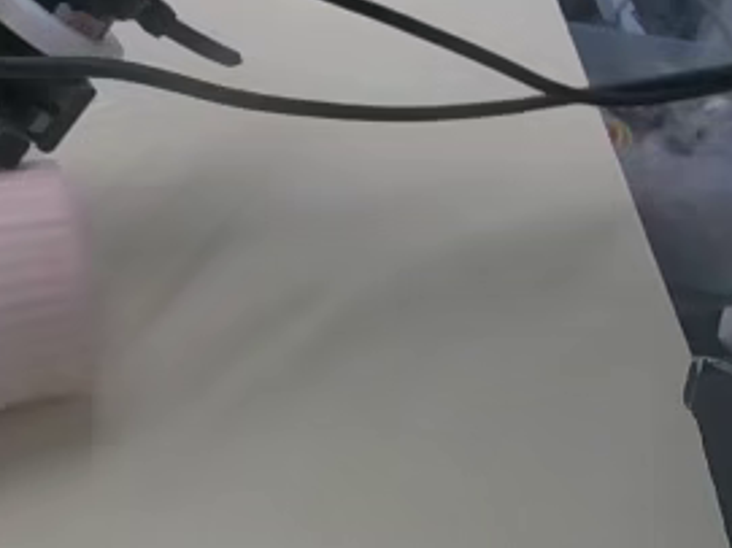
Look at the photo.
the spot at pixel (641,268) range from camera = 0.404 meters
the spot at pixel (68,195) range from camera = 0.315 meters
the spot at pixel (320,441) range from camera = 0.339 meters
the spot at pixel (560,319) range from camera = 0.382 meters
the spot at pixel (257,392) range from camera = 0.352 meters
